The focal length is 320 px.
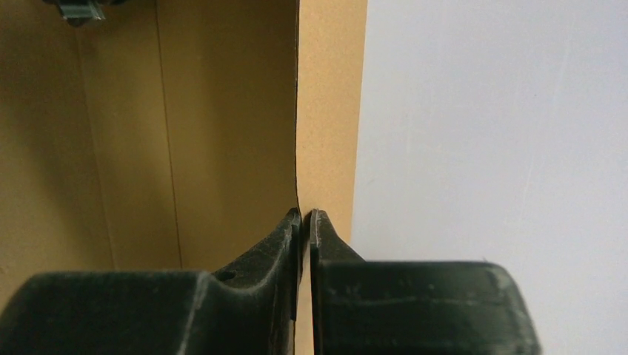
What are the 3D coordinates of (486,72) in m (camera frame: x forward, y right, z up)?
(0.446, 0.232, 0.145)

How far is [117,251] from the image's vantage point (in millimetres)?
250

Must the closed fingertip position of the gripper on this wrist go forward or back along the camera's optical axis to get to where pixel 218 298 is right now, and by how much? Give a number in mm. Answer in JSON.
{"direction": "back", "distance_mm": 110}

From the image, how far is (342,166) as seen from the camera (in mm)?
152

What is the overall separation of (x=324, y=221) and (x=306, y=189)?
1.8 cm

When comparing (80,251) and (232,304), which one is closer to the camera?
(232,304)

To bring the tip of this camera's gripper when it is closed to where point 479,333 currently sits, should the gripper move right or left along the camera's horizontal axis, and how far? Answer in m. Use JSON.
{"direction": "right", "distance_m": 0.020}

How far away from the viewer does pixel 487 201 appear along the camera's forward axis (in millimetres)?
491

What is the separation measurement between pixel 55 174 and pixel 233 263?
19.5cm

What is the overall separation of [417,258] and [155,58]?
0.517 metres

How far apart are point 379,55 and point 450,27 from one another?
110 mm

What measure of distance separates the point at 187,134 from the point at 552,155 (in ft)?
1.506

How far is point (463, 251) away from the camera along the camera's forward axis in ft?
1.742

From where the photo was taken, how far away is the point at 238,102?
20.8 cm

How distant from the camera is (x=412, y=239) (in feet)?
1.881

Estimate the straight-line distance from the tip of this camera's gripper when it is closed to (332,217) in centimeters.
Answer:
1.3

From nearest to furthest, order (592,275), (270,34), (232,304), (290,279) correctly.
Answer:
(232,304)
(290,279)
(270,34)
(592,275)

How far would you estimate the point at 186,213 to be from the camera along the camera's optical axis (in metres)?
0.242

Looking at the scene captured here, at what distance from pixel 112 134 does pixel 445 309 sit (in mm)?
255

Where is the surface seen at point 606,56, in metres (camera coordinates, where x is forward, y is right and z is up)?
(0.380, 0.342, 0.143)

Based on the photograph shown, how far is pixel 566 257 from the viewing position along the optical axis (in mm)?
458

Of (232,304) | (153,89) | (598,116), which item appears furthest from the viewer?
(598,116)

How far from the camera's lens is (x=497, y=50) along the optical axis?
432 mm

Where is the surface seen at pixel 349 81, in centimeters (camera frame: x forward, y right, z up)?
(14.4, 1.3, 4.2)

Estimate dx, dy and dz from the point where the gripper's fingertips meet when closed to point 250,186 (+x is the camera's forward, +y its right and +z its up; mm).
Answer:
(67, -41, 11)

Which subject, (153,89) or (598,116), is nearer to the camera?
(153,89)

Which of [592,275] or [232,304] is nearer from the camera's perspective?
[232,304]
